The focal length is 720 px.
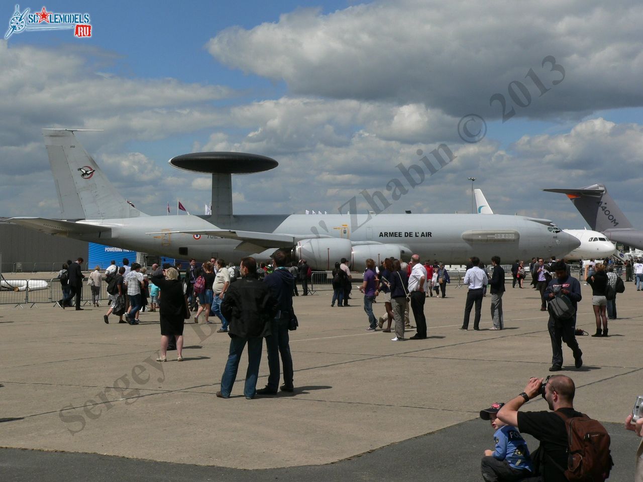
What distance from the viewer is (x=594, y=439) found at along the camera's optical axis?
3.97 meters

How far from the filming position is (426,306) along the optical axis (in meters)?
25.8

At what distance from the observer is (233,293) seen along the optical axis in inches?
362

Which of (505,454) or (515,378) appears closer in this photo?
(505,454)

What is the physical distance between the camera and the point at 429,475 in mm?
5699

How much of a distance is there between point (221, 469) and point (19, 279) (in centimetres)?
4388

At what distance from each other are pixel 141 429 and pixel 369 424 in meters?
2.35

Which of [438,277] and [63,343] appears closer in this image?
[63,343]

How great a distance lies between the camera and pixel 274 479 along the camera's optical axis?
18.4ft

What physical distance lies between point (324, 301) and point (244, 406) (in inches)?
790

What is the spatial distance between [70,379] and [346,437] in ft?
17.0

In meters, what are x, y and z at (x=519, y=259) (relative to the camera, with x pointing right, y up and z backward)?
(11.38, -1.06, -41.28)

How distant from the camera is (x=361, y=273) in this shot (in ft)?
163

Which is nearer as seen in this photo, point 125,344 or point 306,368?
point 306,368

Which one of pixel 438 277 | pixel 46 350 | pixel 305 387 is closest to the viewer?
pixel 305 387

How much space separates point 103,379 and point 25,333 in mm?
7778

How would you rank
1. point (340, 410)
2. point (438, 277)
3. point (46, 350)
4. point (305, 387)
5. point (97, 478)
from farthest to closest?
point (438, 277) > point (46, 350) > point (305, 387) > point (340, 410) > point (97, 478)

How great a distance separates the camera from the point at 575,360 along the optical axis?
11055mm

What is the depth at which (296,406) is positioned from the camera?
8562 millimetres

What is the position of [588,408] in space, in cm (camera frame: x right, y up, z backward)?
(304, -191, -815)

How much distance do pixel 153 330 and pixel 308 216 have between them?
2519 cm

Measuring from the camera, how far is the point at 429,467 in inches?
233

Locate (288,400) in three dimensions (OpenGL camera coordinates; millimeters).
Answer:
(-412, -1995, -8969)
